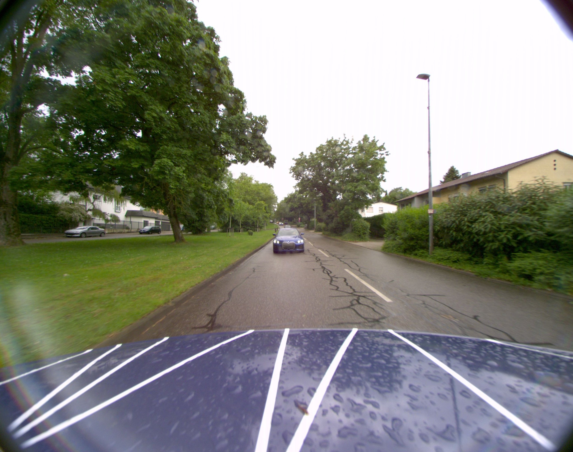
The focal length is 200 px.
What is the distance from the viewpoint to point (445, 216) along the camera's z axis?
357 inches

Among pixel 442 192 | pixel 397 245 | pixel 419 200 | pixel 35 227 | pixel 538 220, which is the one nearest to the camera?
pixel 538 220

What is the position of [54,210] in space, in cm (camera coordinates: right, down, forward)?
(-2877, -220, 2479)

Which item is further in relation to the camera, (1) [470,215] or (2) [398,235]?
(2) [398,235]

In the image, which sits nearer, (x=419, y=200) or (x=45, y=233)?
(x=45, y=233)

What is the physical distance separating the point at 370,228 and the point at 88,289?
25.3 m

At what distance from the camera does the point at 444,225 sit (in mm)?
8390

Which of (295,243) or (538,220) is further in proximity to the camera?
(295,243)

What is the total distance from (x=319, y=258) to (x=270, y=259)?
98.6 inches

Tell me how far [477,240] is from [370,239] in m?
16.6

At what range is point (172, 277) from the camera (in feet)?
19.7

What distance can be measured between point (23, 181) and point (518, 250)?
17.6m

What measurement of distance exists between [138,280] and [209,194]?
1340cm

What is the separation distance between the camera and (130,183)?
1317 centimetres

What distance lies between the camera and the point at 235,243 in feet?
53.8

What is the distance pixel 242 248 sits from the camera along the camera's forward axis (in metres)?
13.3

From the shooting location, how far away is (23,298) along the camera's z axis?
4.07 m

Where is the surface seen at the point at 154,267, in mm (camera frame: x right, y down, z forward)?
(-4837, 1429, 7333)

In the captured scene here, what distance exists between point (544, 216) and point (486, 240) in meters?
1.59

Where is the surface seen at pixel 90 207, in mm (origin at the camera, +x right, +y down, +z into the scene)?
(-34716, -3740, 35459)

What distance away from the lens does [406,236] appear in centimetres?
1035

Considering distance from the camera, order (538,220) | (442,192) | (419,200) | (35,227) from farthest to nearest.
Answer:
(419,200), (442,192), (35,227), (538,220)

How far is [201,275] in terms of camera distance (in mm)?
6436
